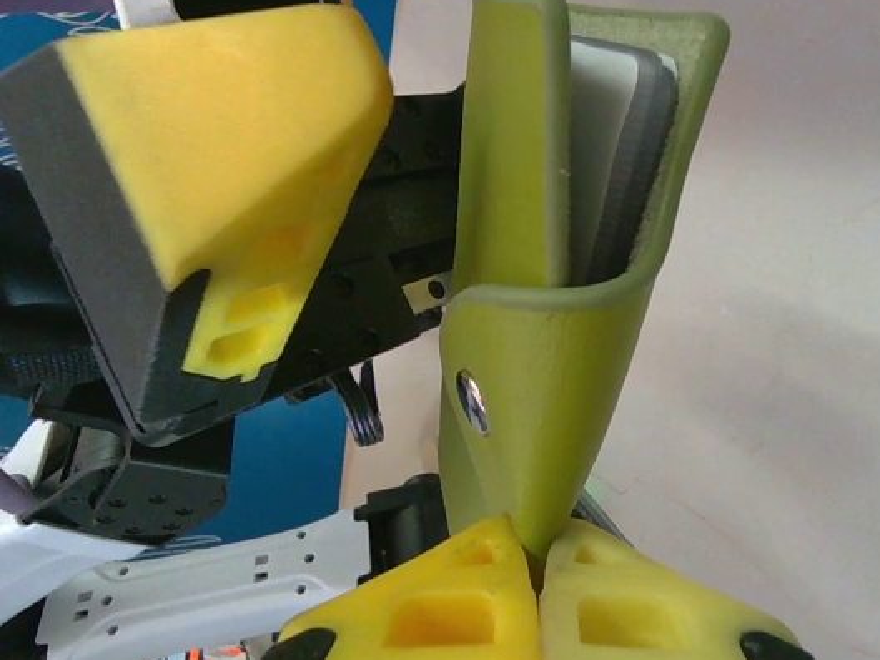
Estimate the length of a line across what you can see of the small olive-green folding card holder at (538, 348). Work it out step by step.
Physical size: about 6.8 cm
Opposite edges: (523, 543), (602, 8)
Apparent size = sqrt((602 - 523)^2 + (543 - 8)^2) = 541 px
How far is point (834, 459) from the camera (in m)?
0.28
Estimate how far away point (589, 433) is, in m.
0.08
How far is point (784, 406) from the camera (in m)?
0.30
